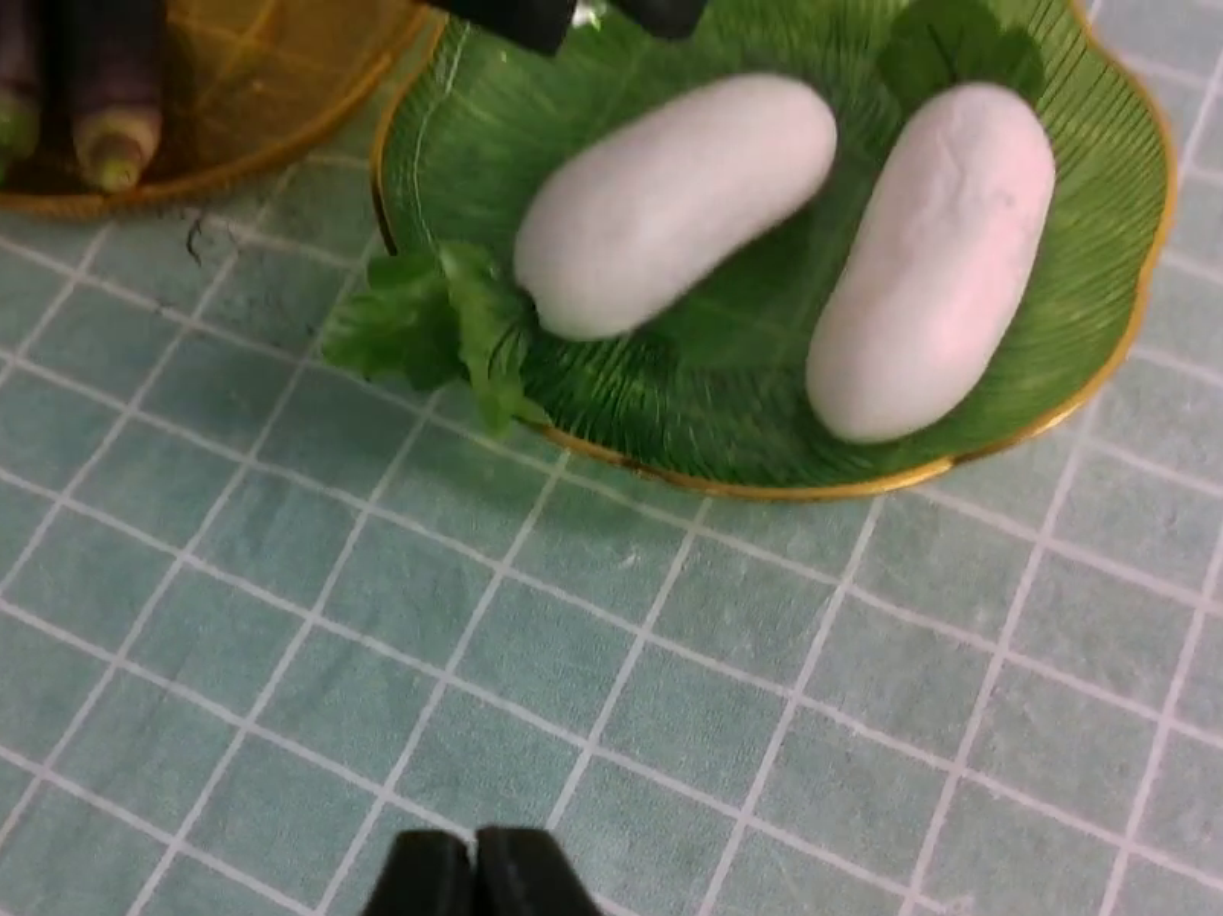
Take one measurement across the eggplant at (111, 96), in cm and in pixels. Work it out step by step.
Real size ≈ 3.3 cm
Edge pixels: (66, 96), (162, 96)
Apparent size = 162 - 66 = 96 px
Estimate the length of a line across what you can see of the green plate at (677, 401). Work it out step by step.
Real size ≈ 23.8 cm
Edge pixels: (392, 249), (1159, 249)
Apparent size = 1159 - 392 = 767 px
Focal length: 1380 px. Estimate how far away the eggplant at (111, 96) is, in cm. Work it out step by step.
Depth = focal length * real size / apparent size = 1380 * 3.3 / 96 = 47.4 cm
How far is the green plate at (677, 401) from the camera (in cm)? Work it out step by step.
Depth = focal length * real size / apparent size = 1380 * 23.8 / 767 = 42.8 cm
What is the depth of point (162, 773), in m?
0.416
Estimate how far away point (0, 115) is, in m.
0.503
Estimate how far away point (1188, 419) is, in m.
0.444
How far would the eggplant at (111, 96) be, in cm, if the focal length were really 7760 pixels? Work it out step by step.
Depth = focal length * real size / apparent size = 7760 * 3.3 / 96 = 266.8 cm
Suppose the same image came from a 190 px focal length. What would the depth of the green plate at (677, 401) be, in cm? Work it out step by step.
Depth = focal length * real size / apparent size = 190 * 23.8 / 767 = 5.9 cm
